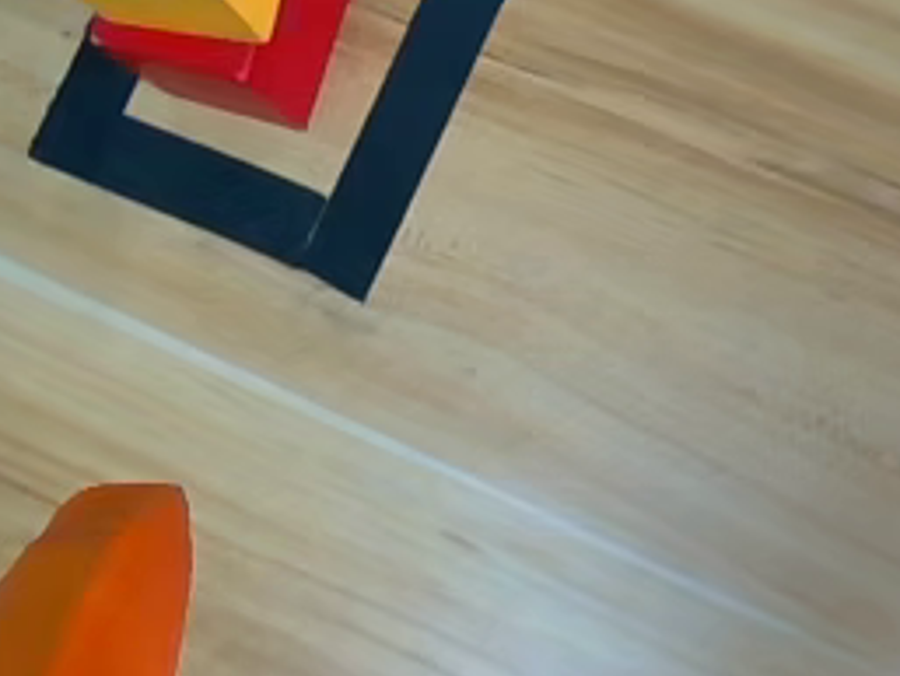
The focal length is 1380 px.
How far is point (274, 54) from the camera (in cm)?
31.4
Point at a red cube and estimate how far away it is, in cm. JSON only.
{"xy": [271, 82], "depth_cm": 31.8}
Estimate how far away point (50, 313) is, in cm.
35.5
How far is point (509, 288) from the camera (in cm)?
33.3
